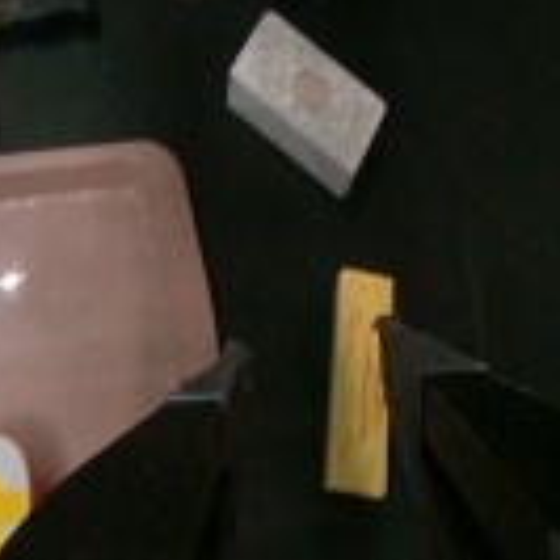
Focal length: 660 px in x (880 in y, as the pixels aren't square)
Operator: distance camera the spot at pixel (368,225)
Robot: 375 mm
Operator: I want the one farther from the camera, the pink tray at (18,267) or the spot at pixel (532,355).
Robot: the spot at pixel (532,355)
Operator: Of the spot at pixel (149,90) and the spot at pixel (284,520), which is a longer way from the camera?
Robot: the spot at pixel (149,90)
